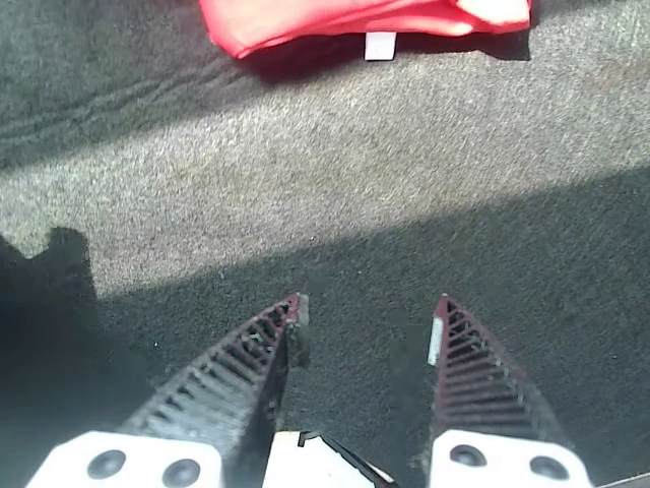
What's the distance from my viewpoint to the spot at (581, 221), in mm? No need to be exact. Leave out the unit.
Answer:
261
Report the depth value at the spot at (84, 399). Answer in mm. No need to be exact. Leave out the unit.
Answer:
275
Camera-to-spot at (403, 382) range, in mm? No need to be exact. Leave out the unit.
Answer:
272
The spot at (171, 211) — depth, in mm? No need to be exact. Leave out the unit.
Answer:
259
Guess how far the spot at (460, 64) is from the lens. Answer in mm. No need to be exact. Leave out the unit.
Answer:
251
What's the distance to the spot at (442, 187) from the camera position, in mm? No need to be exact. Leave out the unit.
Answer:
258
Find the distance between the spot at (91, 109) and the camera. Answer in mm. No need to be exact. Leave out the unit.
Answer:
250
